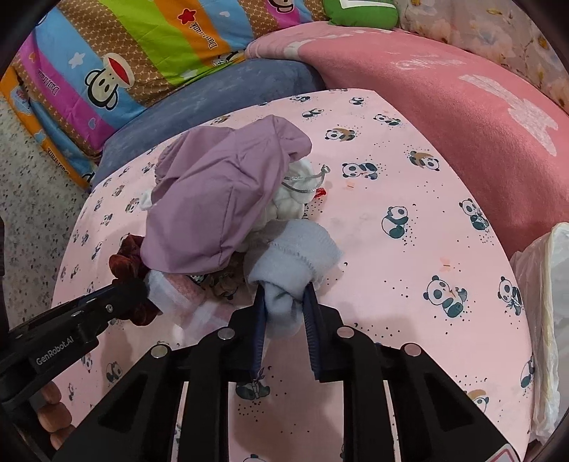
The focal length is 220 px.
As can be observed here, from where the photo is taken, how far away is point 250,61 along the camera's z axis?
603 millimetres

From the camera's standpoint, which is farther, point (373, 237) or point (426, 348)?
point (373, 237)

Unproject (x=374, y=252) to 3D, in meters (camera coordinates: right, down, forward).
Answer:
(0.065, 0.009, 0.153)

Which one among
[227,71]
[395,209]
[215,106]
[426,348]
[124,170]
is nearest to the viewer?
[426,348]

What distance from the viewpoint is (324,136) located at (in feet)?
0.77

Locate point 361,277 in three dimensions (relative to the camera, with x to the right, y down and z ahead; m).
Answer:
(0.053, 0.026, 0.146)

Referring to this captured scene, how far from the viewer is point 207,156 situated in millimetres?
104

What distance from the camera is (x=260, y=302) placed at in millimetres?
103

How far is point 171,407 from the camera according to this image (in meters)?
0.05

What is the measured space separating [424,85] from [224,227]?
36.9 centimetres

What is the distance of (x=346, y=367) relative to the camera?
0.215 feet

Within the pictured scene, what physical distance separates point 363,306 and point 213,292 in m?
0.11

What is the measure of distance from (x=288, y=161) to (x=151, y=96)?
846 millimetres

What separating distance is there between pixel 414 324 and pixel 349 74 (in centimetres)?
48.7

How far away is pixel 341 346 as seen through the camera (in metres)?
0.07

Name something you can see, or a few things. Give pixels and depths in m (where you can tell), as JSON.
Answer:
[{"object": "pink blanket", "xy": [462, 117]}, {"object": "pale blue sock", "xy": [295, 259], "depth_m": 0.118}, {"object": "white plastic bag", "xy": [548, 284]}]

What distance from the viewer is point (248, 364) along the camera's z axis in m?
0.07

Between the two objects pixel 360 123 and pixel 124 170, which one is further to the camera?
pixel 124 170
